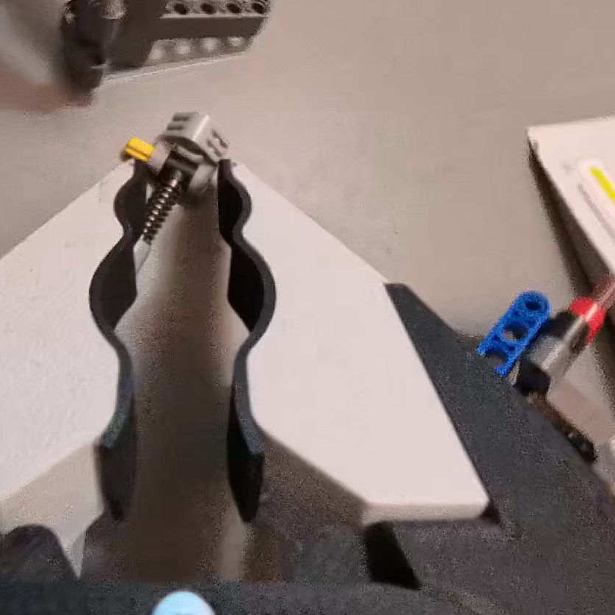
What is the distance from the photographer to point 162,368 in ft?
0.471

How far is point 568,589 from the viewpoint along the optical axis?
67 millimetres

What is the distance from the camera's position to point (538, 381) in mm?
160

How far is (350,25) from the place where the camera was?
18.0 centimetres

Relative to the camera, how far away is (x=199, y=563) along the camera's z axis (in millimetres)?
143

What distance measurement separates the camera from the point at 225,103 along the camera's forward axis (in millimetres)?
159

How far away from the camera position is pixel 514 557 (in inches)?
2.71

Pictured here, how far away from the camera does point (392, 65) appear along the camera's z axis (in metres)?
0.184

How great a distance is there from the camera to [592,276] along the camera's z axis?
0.197 meters
